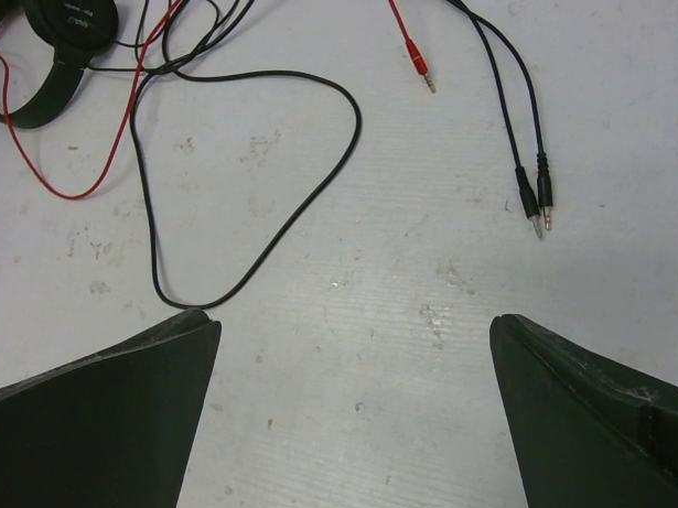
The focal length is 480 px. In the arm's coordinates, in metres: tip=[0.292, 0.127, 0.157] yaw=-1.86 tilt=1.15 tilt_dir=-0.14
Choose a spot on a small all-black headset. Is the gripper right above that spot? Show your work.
Small all-black headset: at (74, 22)
Spot straight below the gripper: (434, 353)
Gap right in the picture ≈ -0.291 m
Gap up in the picture ≈ 0.284 m
Picture right, in the arm's axes = (cos(yaw), sin(yaw)) = (cos(-1.86), sin(-1.86)) = (-0.285, -0.958)
Picture up, in the arm's axes = (-sin(yaw), cos(yaw)) = (0.958, -0.285)
Move = gap right × picture right + gap up × picture up = -0.291 × (-0.285, -0.958) + 0.284 × (0.958, -0.285) = (0.355, 0.198) m
Target = tip + move = (0.292, 0.127) + (0.355, 0.198) = (0.647, 0.325) m
Distance to move = √(0.355² + 0.198²) = 0.406 m
Lined up (within 0.02 m)? 0.406 ≥ 0.02, so no
